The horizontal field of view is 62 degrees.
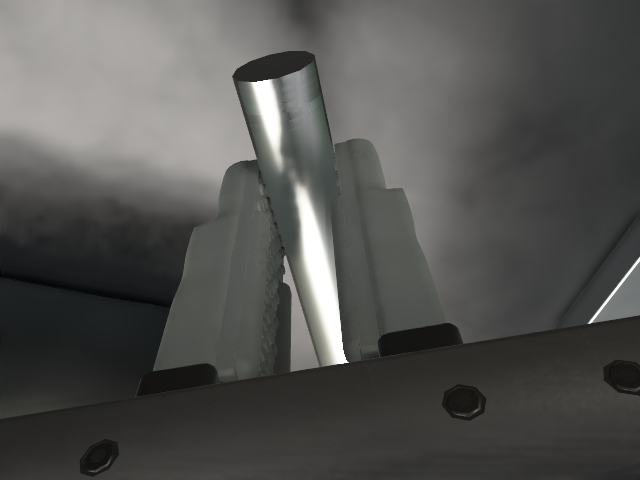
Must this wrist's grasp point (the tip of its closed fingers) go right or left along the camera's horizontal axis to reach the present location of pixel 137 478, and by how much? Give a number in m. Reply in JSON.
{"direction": "left", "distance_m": 0.017}

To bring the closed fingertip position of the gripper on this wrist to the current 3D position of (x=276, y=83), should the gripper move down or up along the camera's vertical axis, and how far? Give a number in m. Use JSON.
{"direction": "up", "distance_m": 0.021}

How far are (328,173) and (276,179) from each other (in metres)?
0.013

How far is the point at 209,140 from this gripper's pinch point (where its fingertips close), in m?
0.123

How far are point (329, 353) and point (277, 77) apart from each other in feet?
0.293

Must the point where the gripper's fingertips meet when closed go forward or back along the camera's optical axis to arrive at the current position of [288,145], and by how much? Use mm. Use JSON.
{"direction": "back", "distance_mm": 25}

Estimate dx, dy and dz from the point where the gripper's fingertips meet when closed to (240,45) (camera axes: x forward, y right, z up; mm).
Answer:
(82, -31, 72)

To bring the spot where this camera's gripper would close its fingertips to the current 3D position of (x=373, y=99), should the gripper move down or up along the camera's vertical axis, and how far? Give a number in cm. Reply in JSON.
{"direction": "up", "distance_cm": 5.2}

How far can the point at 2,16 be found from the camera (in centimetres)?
22.5

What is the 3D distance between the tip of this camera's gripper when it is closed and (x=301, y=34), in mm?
110

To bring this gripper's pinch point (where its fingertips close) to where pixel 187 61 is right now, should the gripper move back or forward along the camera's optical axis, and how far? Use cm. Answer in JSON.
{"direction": "forward", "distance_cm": 8.5}

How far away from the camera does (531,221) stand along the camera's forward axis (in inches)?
11.55

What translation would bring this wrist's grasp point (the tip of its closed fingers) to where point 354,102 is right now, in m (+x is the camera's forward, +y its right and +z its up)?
(0.098, 0.020, 0.051)

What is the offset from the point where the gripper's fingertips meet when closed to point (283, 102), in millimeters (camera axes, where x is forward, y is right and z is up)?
(-31, -5, 18)

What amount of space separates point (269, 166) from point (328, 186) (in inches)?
0.63

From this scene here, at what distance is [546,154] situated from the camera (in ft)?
0.887

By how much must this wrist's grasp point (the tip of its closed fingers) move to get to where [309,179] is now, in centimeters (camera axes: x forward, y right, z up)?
(-1.9, 0.1, 0.2)

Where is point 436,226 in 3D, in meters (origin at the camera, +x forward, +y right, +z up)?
(0.293, 0.064, 0.007)

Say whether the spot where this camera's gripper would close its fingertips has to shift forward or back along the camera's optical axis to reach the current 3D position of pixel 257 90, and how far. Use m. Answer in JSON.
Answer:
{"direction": "back", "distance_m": 0.033}

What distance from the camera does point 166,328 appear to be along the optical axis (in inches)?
3.76
